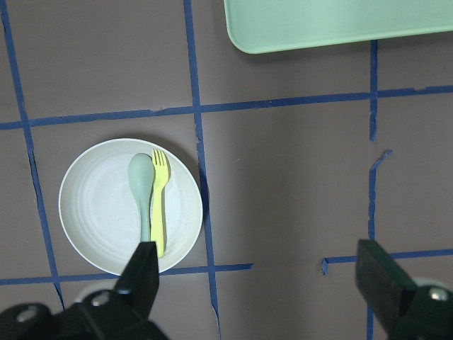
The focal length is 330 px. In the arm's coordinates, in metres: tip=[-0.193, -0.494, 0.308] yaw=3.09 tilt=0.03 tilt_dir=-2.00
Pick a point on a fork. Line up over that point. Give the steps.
Fork: at (159, 159)
Where the gripper would land: (243, 157)
Offset right in the image: about -0.115 m
Offset up in the image: about 0.000 m
Image right, in the arm's axes = (cos(yaw), sin(yaw)) = (cos(3.09), sin(3.09)) = (-0.999, 0.052)
Image up, in the arm's axes = (-sin(yaw), cos(yaw)) = (-0.052, -0.999)
Move = offset right * image right + offset up * image up = -0.115 * (-0.999, 0.052) + 0.000 * (-0.052, -0.999) = (0.115, -0.006) m
Goal = tip + move = (-0.193, -0.494) + (0.115, -0.006) = (-0.078, -0.500) m
Distance to move = sqrt(0.115^2 + (-0.006)^2) = 0.115 m
Lined up to begin with (within 0.02 m)? 0.115 >= 0.02, so no
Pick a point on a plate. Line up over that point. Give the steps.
Plate: at (100, 219)
Where the gripper would land: (243, 157)
Offset right in the image: about -0.211 m
Offset up in the image: about -0.089 m
Image right, in the arm's axes = (cos(yaw), sin(yaw)) = (cos(3.09), sin(3.09)) = (-0.999, 0.052)
Image up, in the arm's axes = (-sin(yaw), cos(yaw)) = (-0.052, -0.999)
Move = offset right * image right + offset up * image up = -0.211 * (-0.999, 0.052) + (-0.089) * (-0.052, -0.999) = (0.215, 0.078) m
Goal = tip + move = (-0.193, -0.494) + (0.215, 0.078) = (0.022, -0.416) m
Distance to move = sqrt(0.215^2 + 0.078^2) = 0.229 m
Lined up to begin with (within 0.02 m)? 0.229 >= 0.02, so no
